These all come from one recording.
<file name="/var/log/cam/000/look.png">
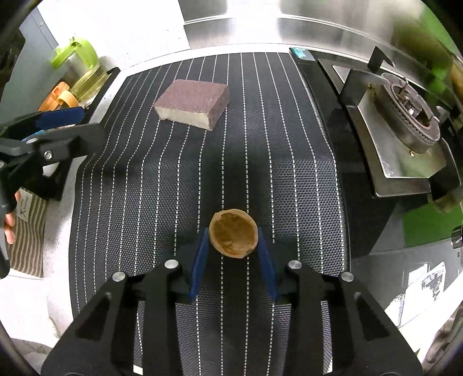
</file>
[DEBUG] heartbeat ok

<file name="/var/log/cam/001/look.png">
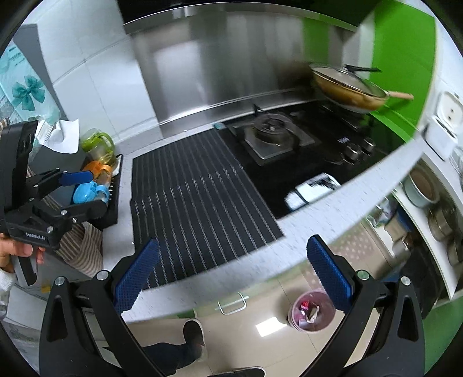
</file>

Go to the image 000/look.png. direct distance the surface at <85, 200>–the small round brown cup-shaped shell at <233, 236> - 19 cm
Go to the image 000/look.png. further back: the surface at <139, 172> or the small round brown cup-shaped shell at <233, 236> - the surface at <139, 172>
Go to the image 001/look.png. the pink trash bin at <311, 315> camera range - 67 cm
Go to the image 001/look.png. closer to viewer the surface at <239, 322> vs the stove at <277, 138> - the stove at <277, 138>
